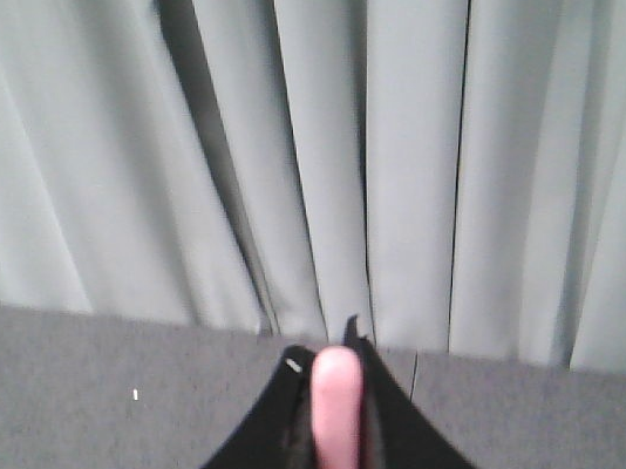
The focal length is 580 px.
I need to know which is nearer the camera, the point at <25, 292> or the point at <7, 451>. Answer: The point at <7, 451>, it seems.
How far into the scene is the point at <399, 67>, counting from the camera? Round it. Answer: The depth is 44 cm.
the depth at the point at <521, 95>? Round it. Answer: Estimated at 44 cm.
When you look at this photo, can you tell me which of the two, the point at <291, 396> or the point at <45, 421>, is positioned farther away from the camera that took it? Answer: The point at <45, 421> is deeper.
